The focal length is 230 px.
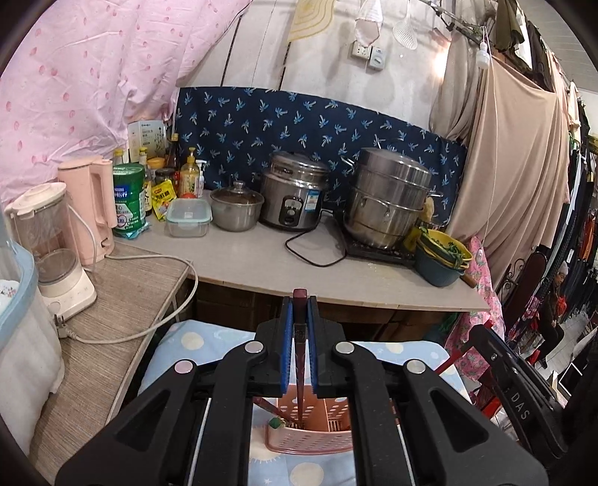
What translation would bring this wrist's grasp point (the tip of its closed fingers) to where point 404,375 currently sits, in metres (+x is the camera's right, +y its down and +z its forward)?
(0.035, 0.010, -0.069)

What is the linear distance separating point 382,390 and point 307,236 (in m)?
0.797

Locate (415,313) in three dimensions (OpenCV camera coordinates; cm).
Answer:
(45.1, 27.8, 78.5)

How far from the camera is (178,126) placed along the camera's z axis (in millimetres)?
881

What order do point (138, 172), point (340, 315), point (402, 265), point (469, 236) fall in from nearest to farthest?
point (138, 172) → point (340, 315) → point (402, 265) → point (469, 236)

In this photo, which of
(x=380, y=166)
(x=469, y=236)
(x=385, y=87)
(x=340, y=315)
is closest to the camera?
(x=380, y=166)

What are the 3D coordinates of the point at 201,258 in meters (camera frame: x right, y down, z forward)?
(-0.266, 0.045, 0.583)

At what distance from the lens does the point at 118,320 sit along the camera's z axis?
30.3 cm

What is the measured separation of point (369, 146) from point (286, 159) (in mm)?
446

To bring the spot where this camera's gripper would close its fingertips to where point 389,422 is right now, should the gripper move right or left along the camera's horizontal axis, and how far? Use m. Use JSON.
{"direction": "right", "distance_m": 0.024}

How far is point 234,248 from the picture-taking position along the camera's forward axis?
670mm

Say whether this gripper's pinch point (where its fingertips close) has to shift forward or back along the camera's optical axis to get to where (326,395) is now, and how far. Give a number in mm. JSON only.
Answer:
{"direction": "back", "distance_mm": 65}

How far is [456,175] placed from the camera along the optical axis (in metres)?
0.938

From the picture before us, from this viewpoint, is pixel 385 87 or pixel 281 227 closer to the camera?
pixel 281 227

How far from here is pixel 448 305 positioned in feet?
2.065

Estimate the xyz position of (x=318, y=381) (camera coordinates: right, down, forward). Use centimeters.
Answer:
(0.6, 4.6, 6.6)

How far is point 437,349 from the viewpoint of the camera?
0.485 m

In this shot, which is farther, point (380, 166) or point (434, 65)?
point (434, 65)

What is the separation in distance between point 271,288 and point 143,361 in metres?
0.347

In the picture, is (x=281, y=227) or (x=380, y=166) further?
(x=281, y=227)

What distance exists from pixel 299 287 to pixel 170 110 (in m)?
0.978

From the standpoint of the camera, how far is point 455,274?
67.9cm

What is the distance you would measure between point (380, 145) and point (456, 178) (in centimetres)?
44.3

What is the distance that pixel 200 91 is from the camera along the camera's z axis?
80.7 centimetres

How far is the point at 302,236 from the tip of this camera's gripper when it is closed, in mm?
712

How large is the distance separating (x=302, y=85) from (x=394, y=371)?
115.5 cm

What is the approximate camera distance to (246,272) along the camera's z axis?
0.584 metres
